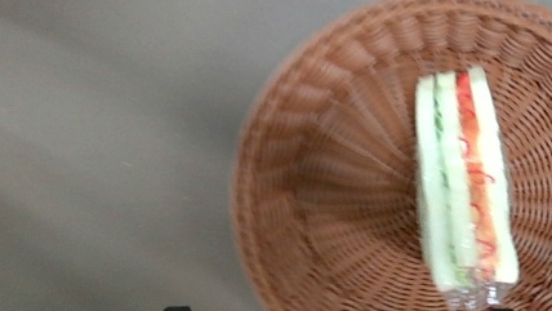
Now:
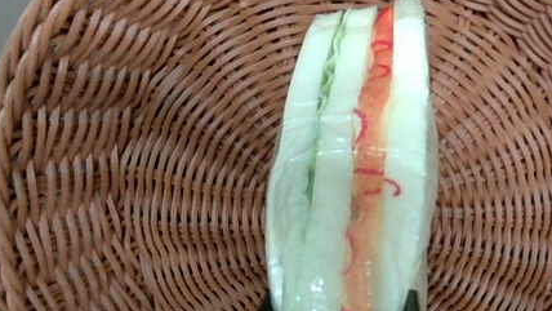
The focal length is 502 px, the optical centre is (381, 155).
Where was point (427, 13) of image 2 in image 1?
[485, 71]
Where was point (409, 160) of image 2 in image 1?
[495, 164]
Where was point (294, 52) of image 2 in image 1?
[403, 97]
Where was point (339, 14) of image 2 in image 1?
[433, 77]
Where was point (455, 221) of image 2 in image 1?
hidden
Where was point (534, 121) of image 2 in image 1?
out of view
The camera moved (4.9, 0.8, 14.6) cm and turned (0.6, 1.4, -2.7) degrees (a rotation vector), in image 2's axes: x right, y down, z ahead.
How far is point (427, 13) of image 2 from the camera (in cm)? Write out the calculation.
In image 1: (485, 71)
Lens distortion: small
Corrected for the turn = (485, 71) rotated by (-0.6, -1.4, 2.7) degrees = (476, 81)
Disparity in y = 81 - 13 = 68 px
Pixels from centre = 81 - 155 = -74 px
Depth = (focal length · move down - pixels from centre · move ahead) / disparity = (502 · 0.8 - (-74) · 14.6) / 68 = (401.6 - (-1080.4)) / 68 = 1482 / 68 = 21.8 cm
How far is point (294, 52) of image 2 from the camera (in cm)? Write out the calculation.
In image 1: (403, 97)
Lens distortion: small
Corrected for the turn = (403, 97) rotated by (-0.6, -1.4, 2.7) degrees = (393, 103)
Disparity in x = 393 - 294 = 99 px
Pixels from centre = 393 - 381 = 12 px
Depth = (focal length · move right - pixels from centre · move ahead) / disparity = (502 · 4.9 - 12 · 14.6) / 99 = (2459.8 - 175.2) / 99 = 2284.6 / 99 = 23.1 cm
